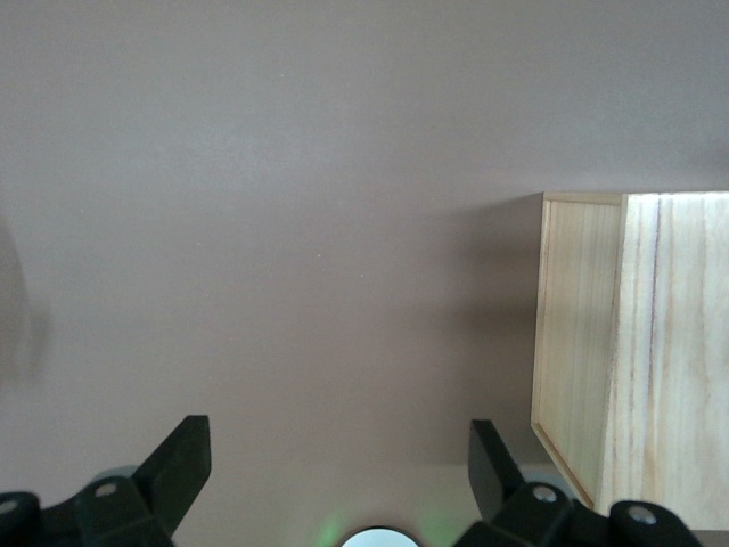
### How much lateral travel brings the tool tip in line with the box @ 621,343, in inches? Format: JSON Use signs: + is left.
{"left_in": -9.8}

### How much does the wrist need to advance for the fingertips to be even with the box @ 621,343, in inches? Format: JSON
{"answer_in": 9.8}

